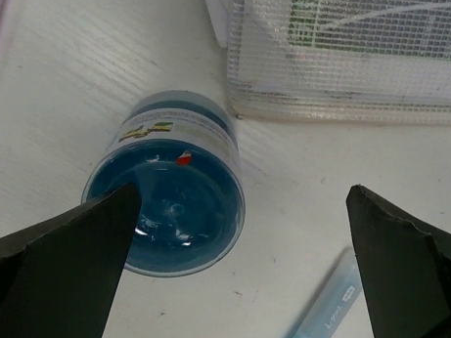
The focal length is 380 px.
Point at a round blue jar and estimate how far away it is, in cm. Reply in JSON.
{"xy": [174, 147], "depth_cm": 14.3}
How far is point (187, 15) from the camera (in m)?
0.185
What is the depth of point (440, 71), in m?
0.195
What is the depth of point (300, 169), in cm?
22.9
